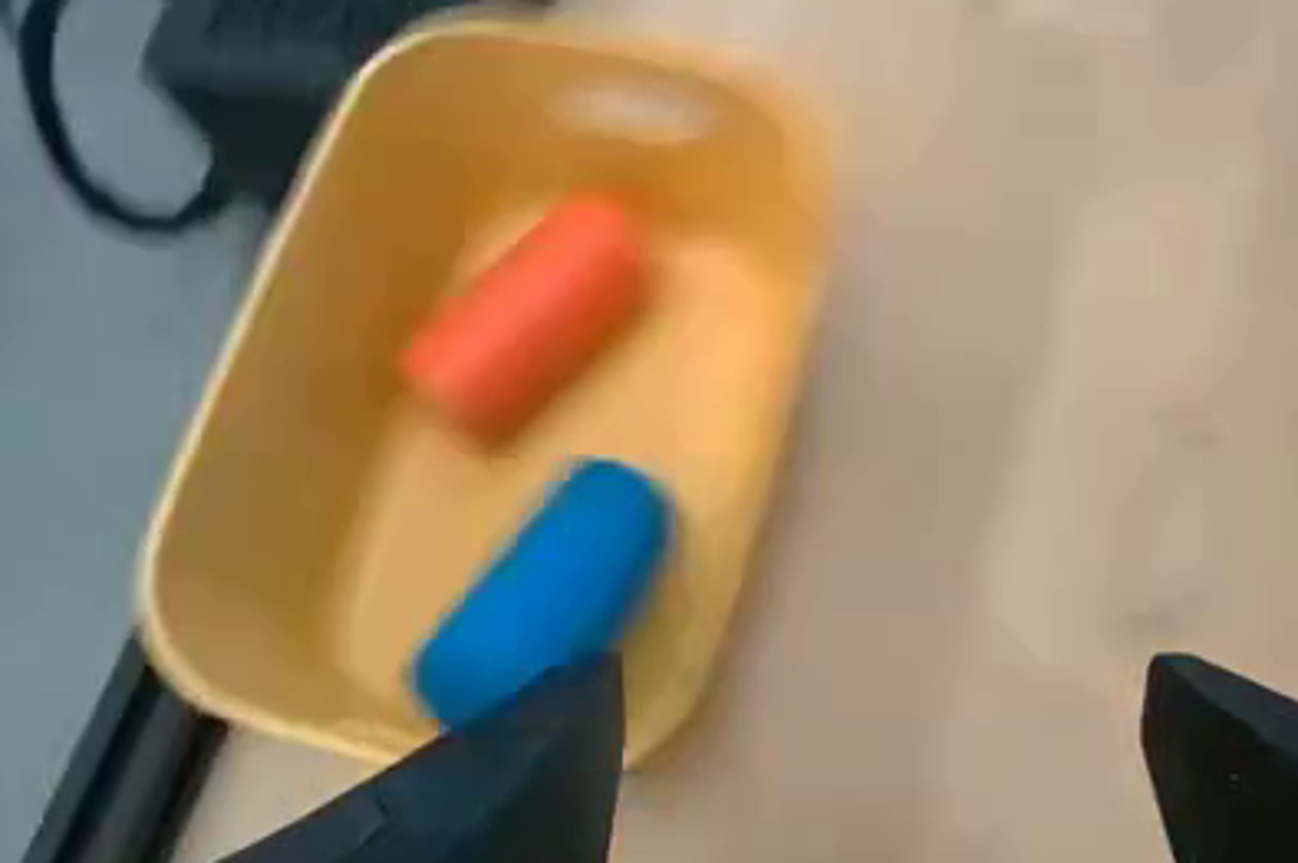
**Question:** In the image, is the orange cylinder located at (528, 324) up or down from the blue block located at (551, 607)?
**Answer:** up

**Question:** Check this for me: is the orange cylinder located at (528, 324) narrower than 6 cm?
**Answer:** Yes.

